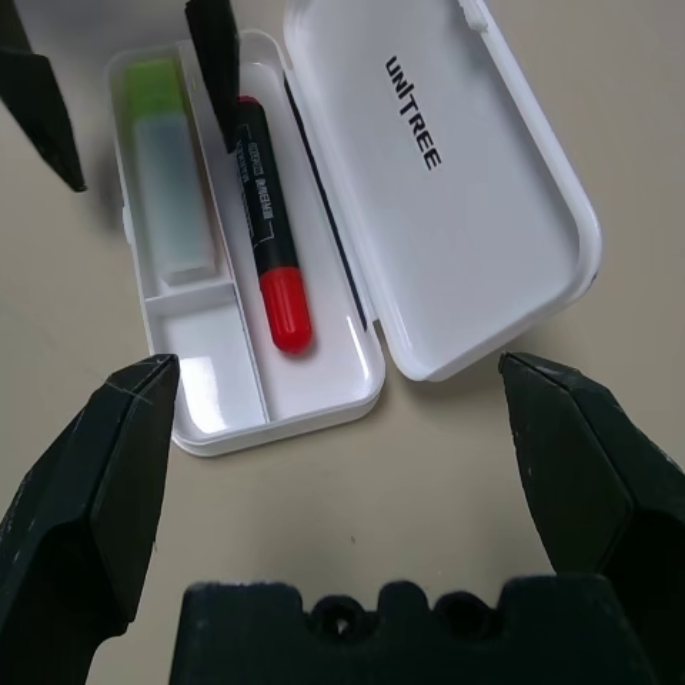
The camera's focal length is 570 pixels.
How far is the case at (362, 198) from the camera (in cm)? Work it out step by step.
True size: about 16.2 cm
Edges: (134, 262), (559, 144)
Apparent size = sqrt((559 - 134)^2 + (262 - 144)^2) = 441 px
Depth = focal length * true size / apparent size = 570 * 16.2 / 441 = 20.9 cm
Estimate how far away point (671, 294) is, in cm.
24.3
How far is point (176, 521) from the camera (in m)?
0.204
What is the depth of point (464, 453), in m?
0.217
